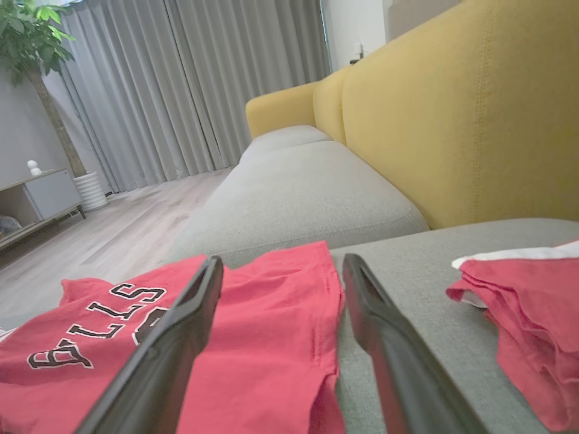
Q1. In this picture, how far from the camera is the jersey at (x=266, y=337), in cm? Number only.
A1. 23.9

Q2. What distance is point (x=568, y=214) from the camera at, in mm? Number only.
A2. 512

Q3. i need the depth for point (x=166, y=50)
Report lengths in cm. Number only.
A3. 322.4

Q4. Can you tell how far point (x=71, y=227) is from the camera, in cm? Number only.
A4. 251.9

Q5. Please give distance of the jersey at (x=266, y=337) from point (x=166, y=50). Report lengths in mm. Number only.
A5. 3747

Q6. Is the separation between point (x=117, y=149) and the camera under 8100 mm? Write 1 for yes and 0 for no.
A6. 1

